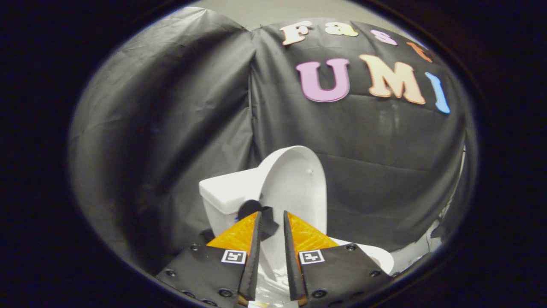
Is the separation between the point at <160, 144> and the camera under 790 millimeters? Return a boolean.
True
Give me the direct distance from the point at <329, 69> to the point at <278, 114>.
443 millimeters.
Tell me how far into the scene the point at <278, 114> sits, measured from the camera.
804 millimeters.
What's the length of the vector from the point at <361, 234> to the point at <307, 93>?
1012 millimeters.
